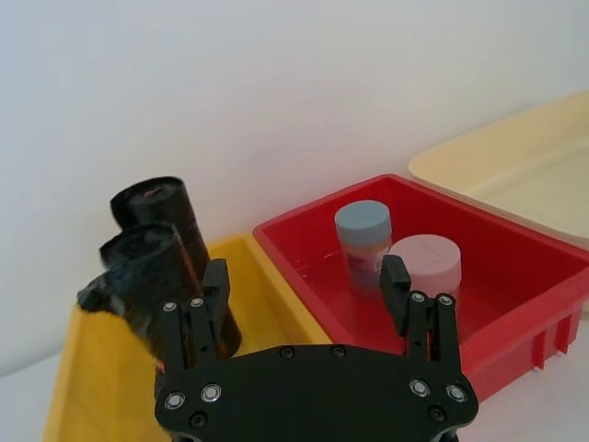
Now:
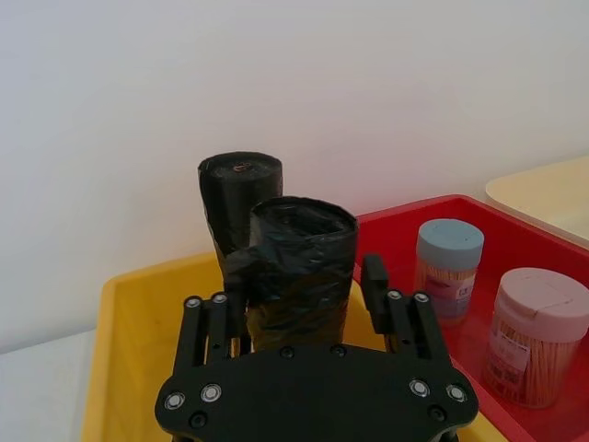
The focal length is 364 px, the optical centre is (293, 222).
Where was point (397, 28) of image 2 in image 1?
[295, 36]
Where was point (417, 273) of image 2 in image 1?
[342, 254]
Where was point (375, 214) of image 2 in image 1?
[309, 205]
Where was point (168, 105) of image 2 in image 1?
[98, 145]
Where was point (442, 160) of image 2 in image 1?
[372, 144]
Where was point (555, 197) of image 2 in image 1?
[490, 158]
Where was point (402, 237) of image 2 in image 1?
hidden
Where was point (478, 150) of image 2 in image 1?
[406, 128]
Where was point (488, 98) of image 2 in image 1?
[403, 80]
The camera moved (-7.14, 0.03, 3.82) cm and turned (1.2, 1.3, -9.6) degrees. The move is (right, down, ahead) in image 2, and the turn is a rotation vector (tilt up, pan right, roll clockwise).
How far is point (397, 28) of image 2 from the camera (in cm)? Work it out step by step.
Match in image 1: (295, 36)
Lens distortion: small
Without the rotation = (295, 36) rotated by (-1.2, -1.3, 9.6) degrees = (317, 48)
Shift in x = 317 − 397 = -80 px
Pixels from centre = 317 − 293 = 24 px
Depth = (focal length × move right − pixels from centre × move ahead) ÷ shift = (364 × (-7.14) − 24 × 3.82) ÷ (-80) = (-2598.96 − 91.68) ÷ (-80) = -2690.64 ÷ (-80) = 33.6 cm
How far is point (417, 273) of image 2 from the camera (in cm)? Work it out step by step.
Match in image 1: (342, 254)
Lens distortion: small
Without the rotation = (342, 254) rotated by (-1.2, -1.3, 9.6) degrees = (327, 269)
Shift in x = 327 − 417 = -90 px
Pixels from centre = 327 − 293 = 34 px
Depth = (focal length × move right − pixels from centre × move ahead) ÷ shift = (364 × (-7.14) − 34 × 3.82) ÷ (-90) = (-2598.96 − 129.88) ÷ (-90) = -2728.84 ÷ (-90) = 30.3 cm
